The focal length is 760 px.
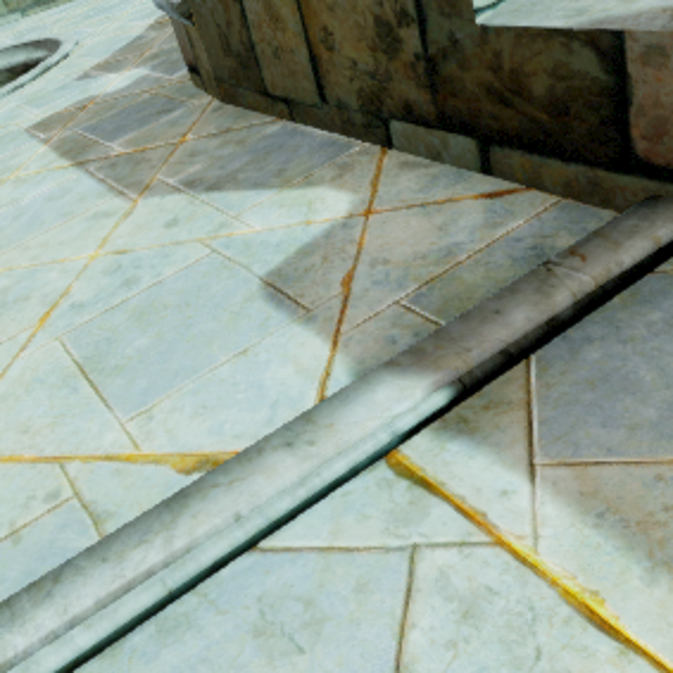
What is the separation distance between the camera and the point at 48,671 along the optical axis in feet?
4.97

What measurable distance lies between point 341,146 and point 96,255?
4.03ft

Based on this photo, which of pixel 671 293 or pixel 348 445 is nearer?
pixel 348 445

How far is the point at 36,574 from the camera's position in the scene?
1.80 m

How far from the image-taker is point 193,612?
64.1 inches

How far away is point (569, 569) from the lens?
1.55m

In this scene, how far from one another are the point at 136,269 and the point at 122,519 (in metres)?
1.37

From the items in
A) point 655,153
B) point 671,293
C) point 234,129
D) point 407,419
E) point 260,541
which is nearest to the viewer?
point 260,541

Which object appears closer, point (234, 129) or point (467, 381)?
point (467, 381)

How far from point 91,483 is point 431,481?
91 centimetres

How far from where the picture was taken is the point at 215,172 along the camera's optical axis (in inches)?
144

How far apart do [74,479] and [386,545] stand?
914 mm

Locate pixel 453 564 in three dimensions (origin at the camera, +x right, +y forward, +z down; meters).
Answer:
(0.22, 1.60, 0.45)

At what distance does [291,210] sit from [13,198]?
202 centimetres

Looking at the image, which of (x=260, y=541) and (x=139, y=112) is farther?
(x=139, y=112)

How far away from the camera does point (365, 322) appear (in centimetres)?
234

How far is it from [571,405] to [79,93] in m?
5.21

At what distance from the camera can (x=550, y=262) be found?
2198 millimetres

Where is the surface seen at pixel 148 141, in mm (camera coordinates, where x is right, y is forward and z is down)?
(-1128, 4341, -1162)

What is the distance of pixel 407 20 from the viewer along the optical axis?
110 inches

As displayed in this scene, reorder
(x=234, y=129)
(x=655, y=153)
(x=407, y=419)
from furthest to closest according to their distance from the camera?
(x=234, y=129)
(x=655, y=153)
(x=407, y=419)

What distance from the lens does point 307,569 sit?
1.66m

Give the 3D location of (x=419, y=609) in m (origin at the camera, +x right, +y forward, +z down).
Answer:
(0.15, 1.54, 0.52)
